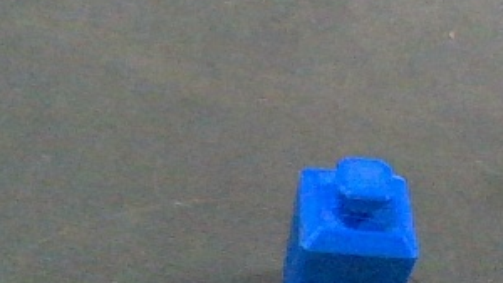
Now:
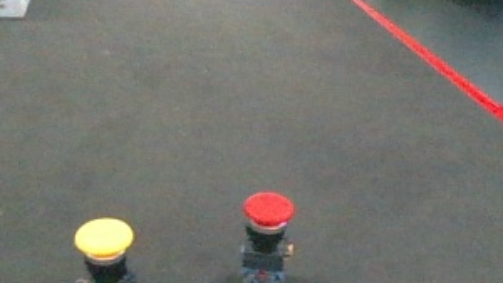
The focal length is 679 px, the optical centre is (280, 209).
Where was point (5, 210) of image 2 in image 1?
[455, 34]
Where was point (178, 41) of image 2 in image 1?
out of view
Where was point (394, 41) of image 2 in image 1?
out of view
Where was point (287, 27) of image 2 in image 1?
out of view
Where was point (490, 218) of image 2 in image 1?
out of view
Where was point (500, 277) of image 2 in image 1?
out of view
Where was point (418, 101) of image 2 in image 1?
out of view
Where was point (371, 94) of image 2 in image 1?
out of view
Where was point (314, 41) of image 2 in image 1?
out of view
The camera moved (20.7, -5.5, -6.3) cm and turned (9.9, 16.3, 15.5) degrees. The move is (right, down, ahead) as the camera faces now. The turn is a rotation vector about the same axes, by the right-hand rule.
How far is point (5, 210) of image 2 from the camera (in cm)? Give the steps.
Match in image 1: (455, 34)
Lens distortion: small
Corrected for the turn = (455, 34) rotated by (-9.9, -16.3, -15.5) degrees = (223, 144)
Shift in x = 223 - 5 = 218 px
Pixels from centre = 223 - 280 = -57 px
Depth = (focal length * move right - pixels from centre * move ahead) / shift = (679 * 20.7 - (-57) * (-6.3)) / 218 = (14055.3 - 359.1) / 218 = 13696.2 / 218 = 62.8 cm
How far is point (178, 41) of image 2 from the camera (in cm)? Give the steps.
Match in image 1: out of view, so can't triangulate
Depth ~ 106.0 cm
